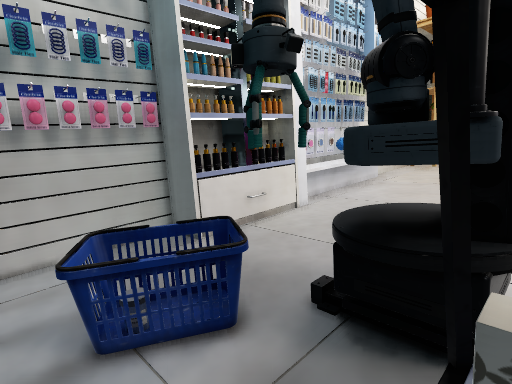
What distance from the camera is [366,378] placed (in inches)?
23.66

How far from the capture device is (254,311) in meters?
0.862

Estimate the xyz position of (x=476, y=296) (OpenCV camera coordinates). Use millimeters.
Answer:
(403, 191, 560)

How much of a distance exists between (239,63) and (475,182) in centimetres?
49.9

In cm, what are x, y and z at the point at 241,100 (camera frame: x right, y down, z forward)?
(-8.1, -50.9, 170.4)

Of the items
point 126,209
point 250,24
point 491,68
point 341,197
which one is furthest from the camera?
point 341,197

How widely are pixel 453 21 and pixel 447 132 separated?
0.089 m

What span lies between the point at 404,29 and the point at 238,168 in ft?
3.973

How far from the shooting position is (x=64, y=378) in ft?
2.150

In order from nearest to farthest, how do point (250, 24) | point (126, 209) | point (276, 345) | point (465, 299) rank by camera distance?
point (465, 299) < point (276, 345) < point (126, 209) < point (250, 24)

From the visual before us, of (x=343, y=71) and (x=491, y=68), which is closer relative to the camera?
(x=491, y=68)

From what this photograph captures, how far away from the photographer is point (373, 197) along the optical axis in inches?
88.86

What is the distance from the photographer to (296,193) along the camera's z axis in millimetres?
2061

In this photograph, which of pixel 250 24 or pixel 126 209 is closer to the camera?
pixel 126 209

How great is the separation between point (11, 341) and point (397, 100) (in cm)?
108.0

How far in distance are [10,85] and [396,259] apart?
1.456 meters

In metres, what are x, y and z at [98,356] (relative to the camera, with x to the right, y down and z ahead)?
(-0.369, 0.386, 0.718)

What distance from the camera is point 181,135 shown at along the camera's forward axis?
1491mm

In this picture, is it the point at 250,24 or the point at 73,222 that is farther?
the point at 250,24

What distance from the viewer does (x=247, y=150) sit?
1760 mm

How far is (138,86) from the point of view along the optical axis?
4.989ft

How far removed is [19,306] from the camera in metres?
0.982

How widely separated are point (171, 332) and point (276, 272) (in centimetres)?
45.5
